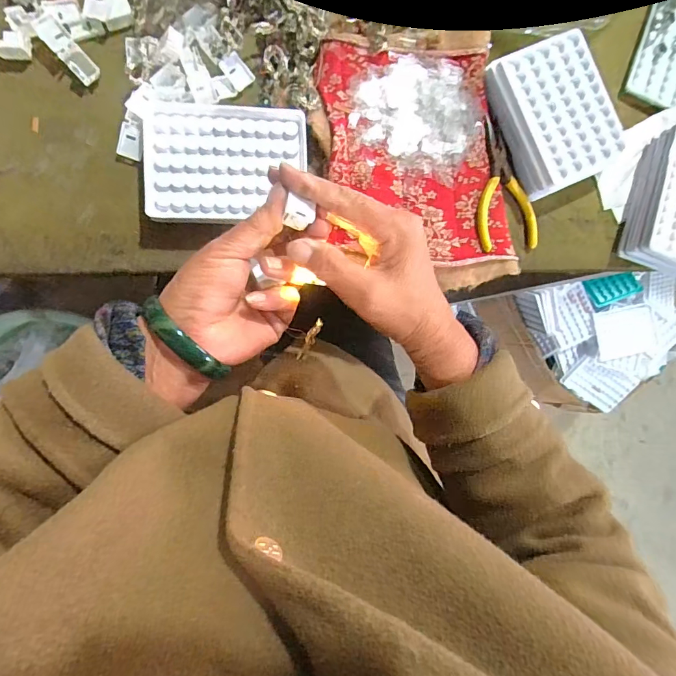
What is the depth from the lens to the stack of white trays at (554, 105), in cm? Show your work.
Opposite edges: (526, 46), (582, 180)
Physical span across the view ≈ 13.5 cm
Apparent span = sqrt((582 - 526)^2 + (180 - 46)^2) = 145 px
Focal length ≈ 410 px
Depth = focal length * physical span / apparent span = 410 * 13.5 / 145 = 38.2 cm
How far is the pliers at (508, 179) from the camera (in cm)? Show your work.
Opposite edges: (484, 120), (492, 251)
Physical span across the view ≈ 12.3 cm
Apparent span = sqrt((492 - 484)^2 + (251 - 120)^2) = 131 px
Depth = focal length * physical span / apparent span = 410 * 12.3 / 131 = 38.5 cm
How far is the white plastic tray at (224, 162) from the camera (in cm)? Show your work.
Opposite edges: (142, 162), (307, 162)
Physical span across the view ≈ 14.0 cm
Apparent span = 307 - 142 = 165 px
Depth = focal length * physical span / apparent span = 410 * 14.0 / 165 = 34.8 cm
